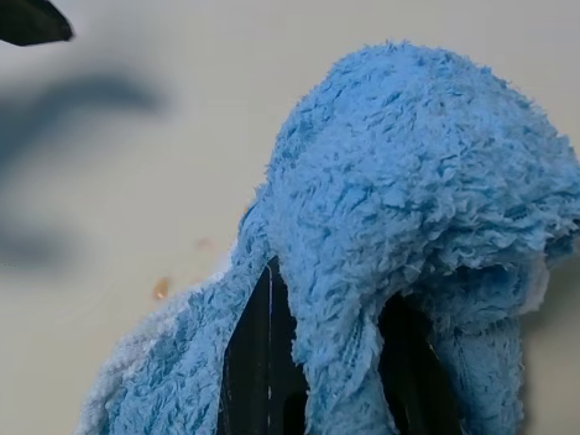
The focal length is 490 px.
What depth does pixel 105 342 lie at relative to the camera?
5.96 inches

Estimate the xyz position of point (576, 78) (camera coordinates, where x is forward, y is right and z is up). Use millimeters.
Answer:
(144, 84, 41)

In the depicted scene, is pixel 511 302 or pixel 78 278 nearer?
pixel 511 302

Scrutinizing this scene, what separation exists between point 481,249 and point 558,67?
0.09 m

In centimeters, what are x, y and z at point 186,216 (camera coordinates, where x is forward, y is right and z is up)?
(16.9, -3.6, 0.0)

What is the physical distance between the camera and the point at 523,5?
0.17 metres

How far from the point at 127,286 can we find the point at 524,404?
0.397ft

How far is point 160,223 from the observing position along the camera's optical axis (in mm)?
172

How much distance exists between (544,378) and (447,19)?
0.13 meters

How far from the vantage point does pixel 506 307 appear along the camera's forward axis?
0.342ft

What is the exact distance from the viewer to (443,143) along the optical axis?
89 millimetres

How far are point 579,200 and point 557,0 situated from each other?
0.338 ft

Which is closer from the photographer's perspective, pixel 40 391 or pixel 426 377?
pixel 426 377

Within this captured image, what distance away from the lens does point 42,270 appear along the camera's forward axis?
180 millimetres

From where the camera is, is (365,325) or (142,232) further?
(142,232)

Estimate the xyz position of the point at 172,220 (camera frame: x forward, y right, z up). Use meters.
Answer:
(0.171, -0.041, -0.001)

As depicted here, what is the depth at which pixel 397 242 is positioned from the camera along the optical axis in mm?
87

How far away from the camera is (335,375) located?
3.18 inches

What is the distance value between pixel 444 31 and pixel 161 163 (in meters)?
0.12

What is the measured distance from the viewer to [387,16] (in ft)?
0.62
